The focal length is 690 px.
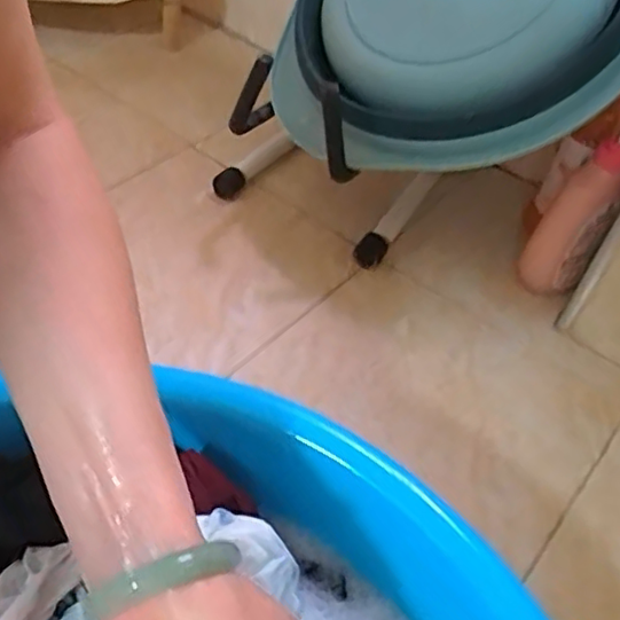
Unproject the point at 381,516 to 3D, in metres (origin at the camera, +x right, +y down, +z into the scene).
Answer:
(0.040, 0.118, 0.408)

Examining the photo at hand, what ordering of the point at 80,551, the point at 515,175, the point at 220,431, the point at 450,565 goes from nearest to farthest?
the point at 80,551, the point at 450,565, the point at 220,431, the point at 515,175

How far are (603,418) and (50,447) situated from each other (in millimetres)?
542

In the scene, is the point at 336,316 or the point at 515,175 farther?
the point at 515,175

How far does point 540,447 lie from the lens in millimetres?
636

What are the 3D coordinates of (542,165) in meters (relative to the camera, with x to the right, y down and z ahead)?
(0.292, -0.183, 0.898)

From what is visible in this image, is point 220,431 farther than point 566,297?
No

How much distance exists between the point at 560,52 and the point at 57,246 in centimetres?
52.2

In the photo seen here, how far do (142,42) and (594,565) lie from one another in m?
0.911

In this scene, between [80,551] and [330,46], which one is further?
[330,46]

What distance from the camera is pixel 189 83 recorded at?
3.300 ft

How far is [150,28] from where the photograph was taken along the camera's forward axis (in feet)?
3.442

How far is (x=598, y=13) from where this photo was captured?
24.75 inches

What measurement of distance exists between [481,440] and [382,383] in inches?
4.01

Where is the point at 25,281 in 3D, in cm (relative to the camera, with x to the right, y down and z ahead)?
(-12.6, -1.3, 29.9)

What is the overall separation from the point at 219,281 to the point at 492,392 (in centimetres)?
30.0

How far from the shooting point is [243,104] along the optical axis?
682mm

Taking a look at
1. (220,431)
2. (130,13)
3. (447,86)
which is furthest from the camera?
(130,13)

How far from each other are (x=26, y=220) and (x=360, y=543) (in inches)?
10.42

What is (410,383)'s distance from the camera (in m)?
0.676

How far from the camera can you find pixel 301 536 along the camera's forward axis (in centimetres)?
44.5

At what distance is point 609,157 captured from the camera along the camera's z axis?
2.277ft

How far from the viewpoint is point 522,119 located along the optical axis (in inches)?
25.22
